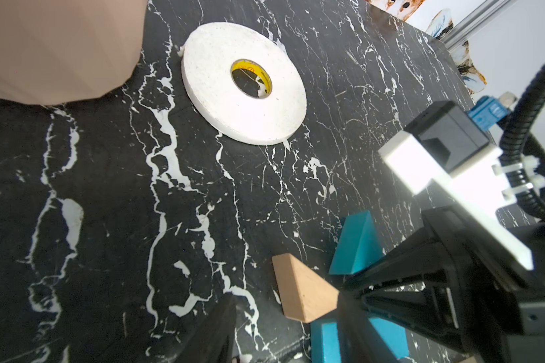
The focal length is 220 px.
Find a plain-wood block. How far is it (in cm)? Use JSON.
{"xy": [308, 296], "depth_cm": 14.4}
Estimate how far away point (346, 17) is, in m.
0.37
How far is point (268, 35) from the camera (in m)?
0.26
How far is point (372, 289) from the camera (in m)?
0.16
